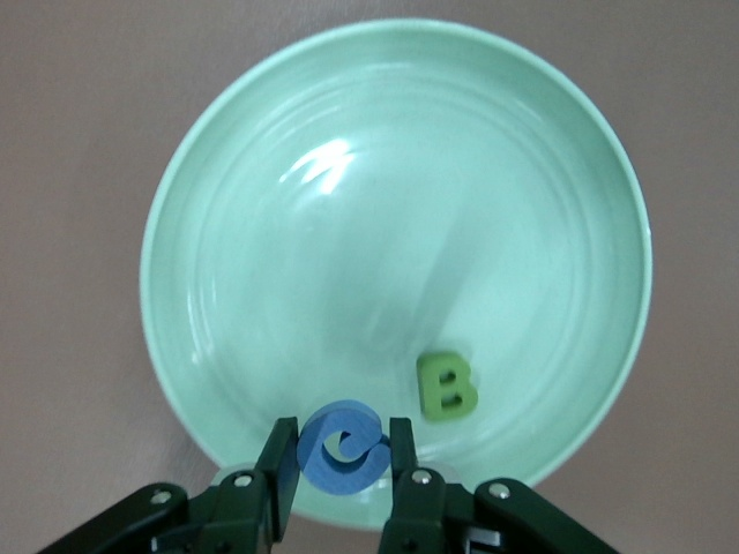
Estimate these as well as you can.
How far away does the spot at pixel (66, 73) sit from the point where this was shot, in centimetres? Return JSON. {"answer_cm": 16.7}
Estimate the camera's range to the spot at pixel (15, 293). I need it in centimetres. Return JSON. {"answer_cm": 17.9}
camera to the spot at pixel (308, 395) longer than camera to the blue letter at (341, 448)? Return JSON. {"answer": true}
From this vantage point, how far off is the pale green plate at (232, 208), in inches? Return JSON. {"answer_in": 6.9}
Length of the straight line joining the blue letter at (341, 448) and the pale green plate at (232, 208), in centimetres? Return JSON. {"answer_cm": 10.0}
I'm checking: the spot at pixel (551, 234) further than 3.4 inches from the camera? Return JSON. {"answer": true}
